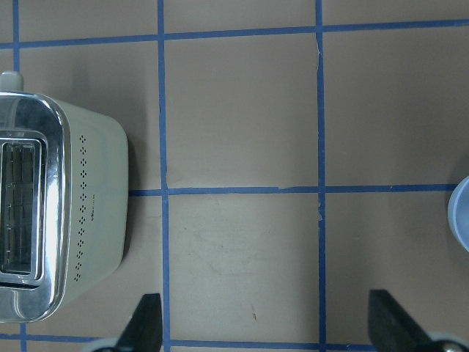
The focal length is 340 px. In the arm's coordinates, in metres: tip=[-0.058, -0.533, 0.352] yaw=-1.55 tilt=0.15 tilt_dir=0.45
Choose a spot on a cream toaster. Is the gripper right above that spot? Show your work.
Cream toaster: at (51, 228)
Spot straight below the gripper: (262, 220)
Error right in the image ≈ -0.223 m
Error up in the image ≈ 0.014 m, after correcting for the viewing angle (in raw pixels, the point is below the landing spot)
Image right, in the arm's axes = (cos(yaw), sin(yaw)) = (cos(-1.55), sin(-1.55)) = (0.021, -1.000)
Image up, in the arm's axes = (-sin(yaw), cos(yaw)) = (1.000, 0.021)
Move = error right · image right + error up · image up = -0.223 · (0.021, -1.000) + 0.014 · (1.000, 0.021) = (0.009, 0.223) m
New position = tip + move = (-0.058, -0.533) + (0.009, 0.223) = (-0.049, -0.310) m
Length of the move = √(0.009² + 0.223²) = 0.223 m
Lined up (within 0.02 m)? 0.223 ≥ 0.02, so no
